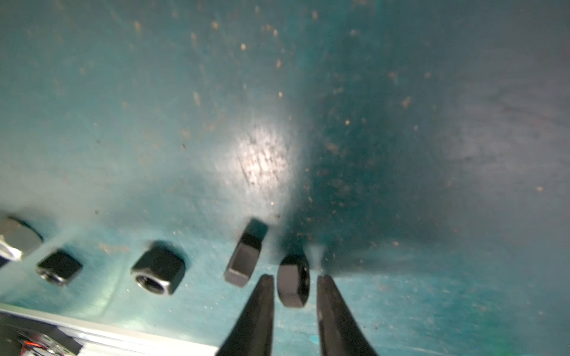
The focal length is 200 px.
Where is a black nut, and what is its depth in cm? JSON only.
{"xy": [293, 284], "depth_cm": 8.2}
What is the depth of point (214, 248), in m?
0.10
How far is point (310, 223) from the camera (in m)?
0.08
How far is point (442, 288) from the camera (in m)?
0.09
